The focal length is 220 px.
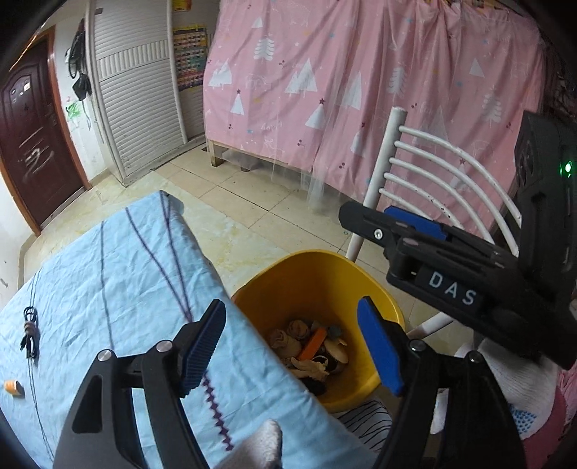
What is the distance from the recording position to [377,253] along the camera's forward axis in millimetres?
1207

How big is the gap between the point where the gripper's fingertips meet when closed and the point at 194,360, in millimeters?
69

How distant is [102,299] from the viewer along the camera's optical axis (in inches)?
6.28

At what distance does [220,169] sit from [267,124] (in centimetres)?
67.3

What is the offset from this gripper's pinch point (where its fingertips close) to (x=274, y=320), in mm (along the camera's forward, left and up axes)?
(299, 31, -115)

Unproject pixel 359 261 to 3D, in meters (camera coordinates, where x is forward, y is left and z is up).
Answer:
(1.159, -0.376, -0.085)

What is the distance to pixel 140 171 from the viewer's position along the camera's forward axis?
5.404ft

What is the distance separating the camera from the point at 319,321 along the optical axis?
46.7cm

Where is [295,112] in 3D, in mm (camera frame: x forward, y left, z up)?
(1081, -33, 751)

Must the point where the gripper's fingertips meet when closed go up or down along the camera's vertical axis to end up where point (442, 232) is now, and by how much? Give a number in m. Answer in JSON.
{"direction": "up", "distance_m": 0.045}

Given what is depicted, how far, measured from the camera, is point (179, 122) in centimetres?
171.5

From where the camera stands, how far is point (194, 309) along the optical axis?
0.549ft

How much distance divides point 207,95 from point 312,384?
176.4 cm

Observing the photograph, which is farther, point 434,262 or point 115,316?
point 115,316

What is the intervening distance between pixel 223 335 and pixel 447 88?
3.972 feet

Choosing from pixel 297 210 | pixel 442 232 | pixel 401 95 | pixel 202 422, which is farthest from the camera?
pixel 297 210

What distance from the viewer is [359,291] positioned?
35.3 centimetres

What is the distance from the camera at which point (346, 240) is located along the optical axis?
1.255 m

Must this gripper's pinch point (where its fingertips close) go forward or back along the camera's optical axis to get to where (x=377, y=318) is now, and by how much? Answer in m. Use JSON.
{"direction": "back", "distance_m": 0.033}

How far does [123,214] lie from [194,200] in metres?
1.323

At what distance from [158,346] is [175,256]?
14.6 cm

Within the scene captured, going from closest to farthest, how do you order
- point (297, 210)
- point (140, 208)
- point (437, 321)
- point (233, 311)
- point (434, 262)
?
point (434, 262) → point (233, 311) → point (140, 208) → point (437, 321) → point (297, 210)

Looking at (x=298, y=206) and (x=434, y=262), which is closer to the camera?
(x=434, y=262)

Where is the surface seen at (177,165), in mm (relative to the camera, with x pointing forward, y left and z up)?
(1789, 1049, 755)

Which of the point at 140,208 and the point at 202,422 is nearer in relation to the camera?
the point at 202,422

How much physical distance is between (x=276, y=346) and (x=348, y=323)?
155 mm

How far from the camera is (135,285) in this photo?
0.173 m
